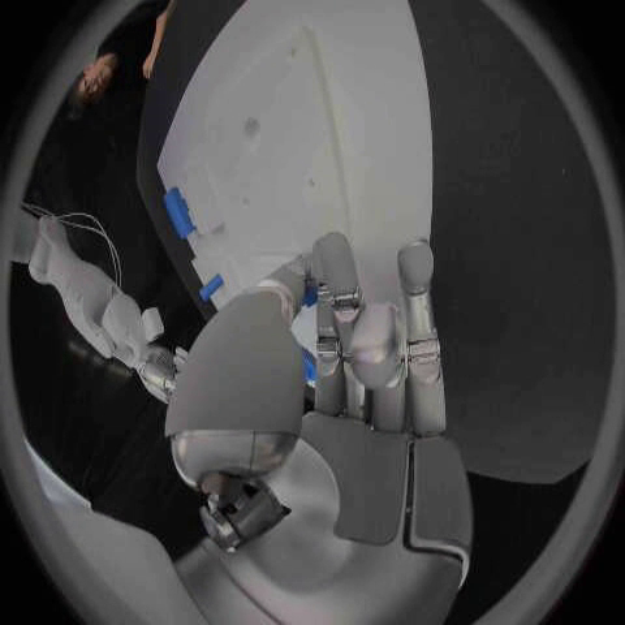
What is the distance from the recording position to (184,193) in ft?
0.56

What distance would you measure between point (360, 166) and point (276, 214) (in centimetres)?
6.8

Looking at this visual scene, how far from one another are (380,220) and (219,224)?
17.1 centimetres

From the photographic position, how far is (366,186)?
89 mm

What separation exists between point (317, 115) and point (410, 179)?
5.6 centimetres

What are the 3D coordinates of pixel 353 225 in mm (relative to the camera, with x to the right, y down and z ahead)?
(25, -45, 108)

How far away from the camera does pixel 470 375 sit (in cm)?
12.0

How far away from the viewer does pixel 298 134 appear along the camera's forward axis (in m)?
0.08

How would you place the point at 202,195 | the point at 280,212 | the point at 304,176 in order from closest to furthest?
the point at 304,176 < the point at 280,212 < the point at 202,195

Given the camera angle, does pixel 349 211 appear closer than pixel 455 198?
No

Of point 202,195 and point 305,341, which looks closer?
point 202,195

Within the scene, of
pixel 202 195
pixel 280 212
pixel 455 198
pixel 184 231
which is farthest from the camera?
pixel 184 231

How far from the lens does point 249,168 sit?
0.371 ft

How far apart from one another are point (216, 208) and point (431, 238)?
20.4cm

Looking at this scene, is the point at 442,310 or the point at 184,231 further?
the point at 184,231

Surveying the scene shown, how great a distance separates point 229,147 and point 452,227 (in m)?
0.17

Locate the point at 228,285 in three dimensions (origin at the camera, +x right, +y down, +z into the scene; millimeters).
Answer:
(-133, -33, 248)

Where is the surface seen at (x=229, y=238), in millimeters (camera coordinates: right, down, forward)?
(-103, -71, 190)

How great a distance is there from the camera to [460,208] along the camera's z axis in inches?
2.68

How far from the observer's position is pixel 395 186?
0.08m

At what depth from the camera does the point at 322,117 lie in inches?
2.77

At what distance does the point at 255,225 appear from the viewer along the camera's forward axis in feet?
0.48

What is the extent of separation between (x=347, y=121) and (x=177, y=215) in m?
0.24
